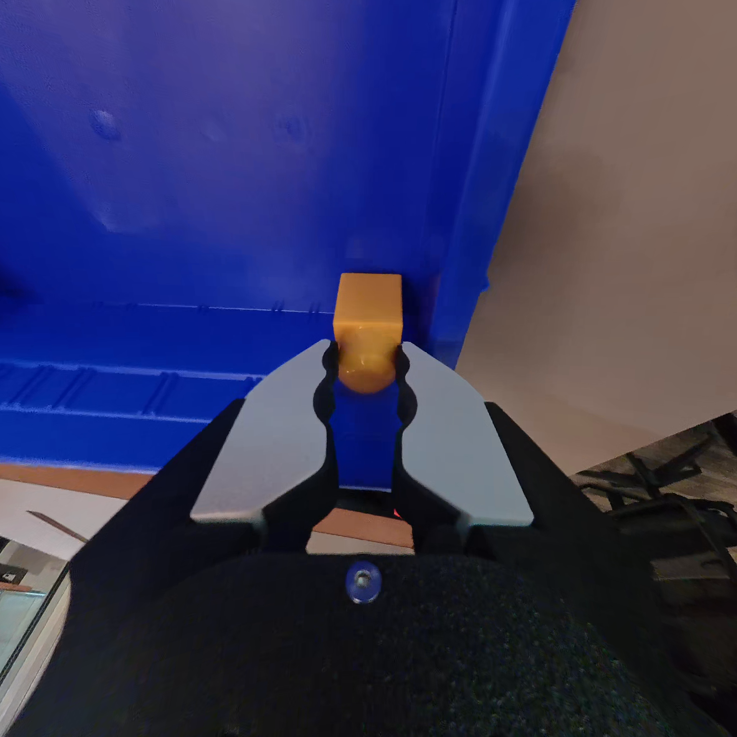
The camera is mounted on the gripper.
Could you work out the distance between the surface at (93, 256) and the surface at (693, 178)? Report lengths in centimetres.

29 centimetres

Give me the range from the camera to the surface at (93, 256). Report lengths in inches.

7 inches

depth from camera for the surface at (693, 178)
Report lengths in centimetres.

12 centimetres

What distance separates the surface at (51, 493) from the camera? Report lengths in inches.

13 inches

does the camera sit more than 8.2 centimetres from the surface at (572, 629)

No

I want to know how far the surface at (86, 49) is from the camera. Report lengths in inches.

4 inches

